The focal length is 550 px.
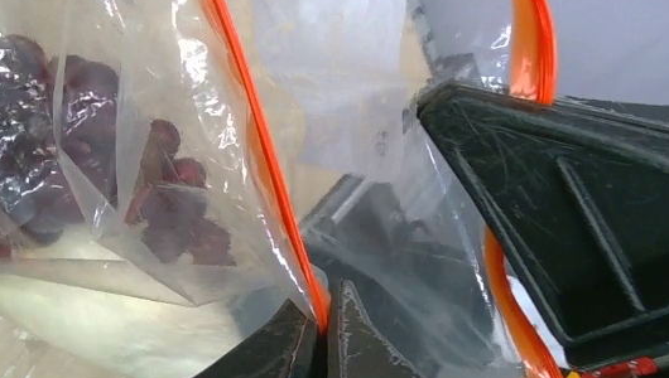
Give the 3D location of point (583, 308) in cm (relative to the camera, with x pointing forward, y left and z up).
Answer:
(15.2, -7.1, -3.4)

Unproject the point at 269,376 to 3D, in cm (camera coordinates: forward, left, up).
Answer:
(8.0, 1.0, -2.8)

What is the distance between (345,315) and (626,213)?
3.26 inches

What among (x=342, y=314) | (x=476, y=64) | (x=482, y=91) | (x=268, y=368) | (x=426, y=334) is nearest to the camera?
(x=268, y=368)

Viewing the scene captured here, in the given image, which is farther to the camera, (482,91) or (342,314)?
(482,91)

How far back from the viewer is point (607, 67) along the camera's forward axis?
1.682ft

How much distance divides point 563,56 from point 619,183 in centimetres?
44.5

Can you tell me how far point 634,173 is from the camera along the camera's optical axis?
0.13 meters

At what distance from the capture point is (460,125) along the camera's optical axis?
136mm

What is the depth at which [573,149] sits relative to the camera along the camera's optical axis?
0.13m

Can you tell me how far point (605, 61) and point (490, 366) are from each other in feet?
1.07

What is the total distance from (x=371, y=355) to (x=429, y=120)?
2.72 inches

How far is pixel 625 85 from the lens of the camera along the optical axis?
0.51 meters

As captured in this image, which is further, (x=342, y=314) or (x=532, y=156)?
(x=532, y=156)

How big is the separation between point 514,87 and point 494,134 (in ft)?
0.05

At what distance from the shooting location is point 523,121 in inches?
5.17

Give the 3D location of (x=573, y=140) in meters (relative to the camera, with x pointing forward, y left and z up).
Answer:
(0.132, -0.059, 0.012)

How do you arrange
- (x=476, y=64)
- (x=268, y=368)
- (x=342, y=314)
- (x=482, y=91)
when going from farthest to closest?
1. (x=476, y=64)
2. (x=482, y=91)
3. (x=342, y=314)
4. (x=268, y=368)

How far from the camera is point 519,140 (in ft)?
0.45

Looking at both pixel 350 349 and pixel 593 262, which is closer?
pixel 350 349

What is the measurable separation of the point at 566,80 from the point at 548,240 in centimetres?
45.7

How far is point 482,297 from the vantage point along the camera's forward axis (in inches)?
14.68

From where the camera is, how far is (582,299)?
0.15m
